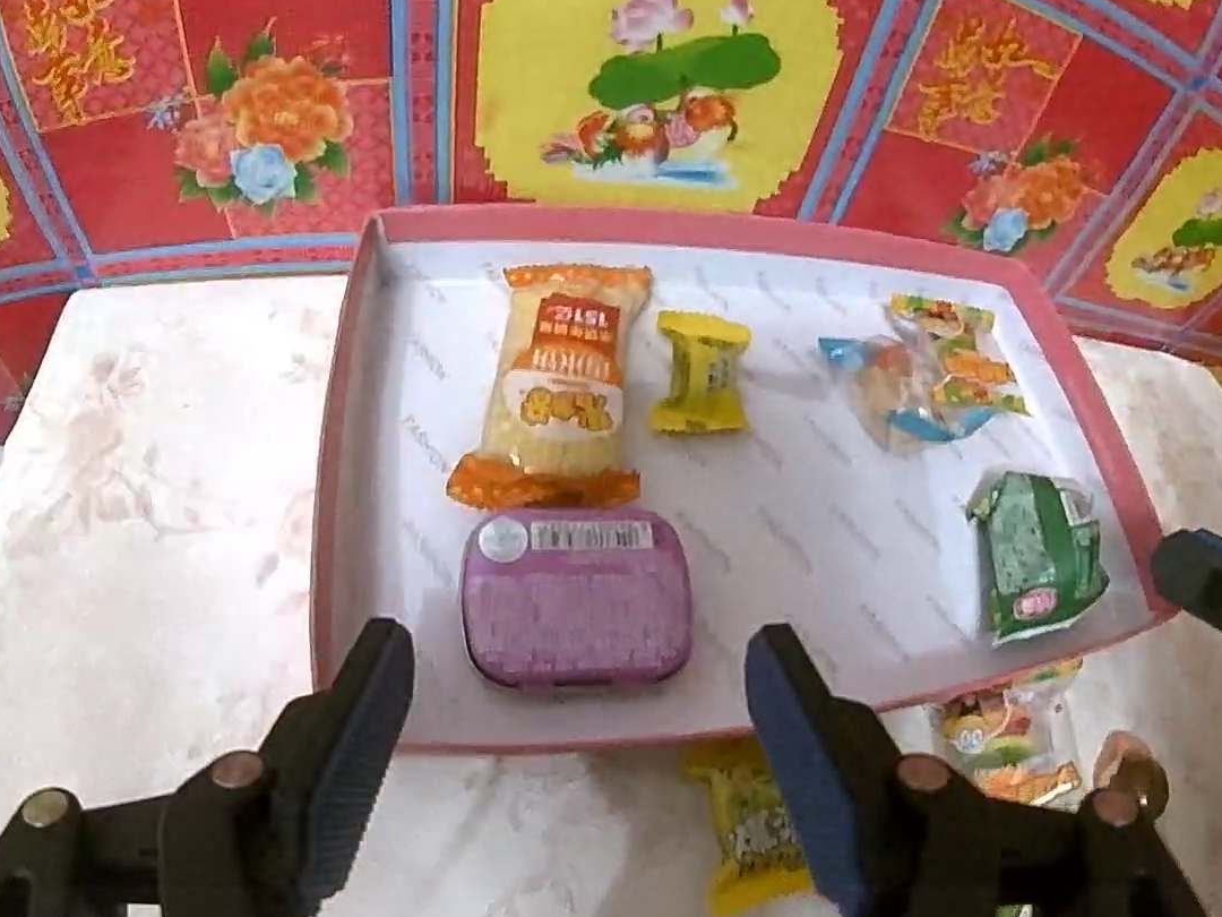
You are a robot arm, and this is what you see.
If this photo were printed mirror-reversed across a two-page spread, which page would the pink tray @ [1093, 410] be on, right or left?
a) right
b) left
-> b) left
Taking x as the pixel column, increasing rightward, which object would argmin over x return: the long orange wafer pack or the yellow-green sachet @ [749, 825]?
a) the yellow-green sachet
b) the long orange wafer pack
-> b) the long orange wafer pack
If the lens is focused on the yellow-green sachet @ [749, 825], should I tell the photographer to turn the focus nearer or farther to sharpen the small yellow candy @ [697, 374]?
a) farther
b) nearer
-> a) farther
Which side of the yellow-green sachet @ [749, 825], left or right in the camera view, faces away from the long orange wafer pack?
a) right
b) left
-> a) right
Reading the photo as a north-up map, which of the long orange wafer pack or the yellow-green sachet @ [749, 825] would you reach first when walking in from its northern edge?
a) the long orange wafer pack
b) the yellow-green sachet
-> a) the long orange wafer pack
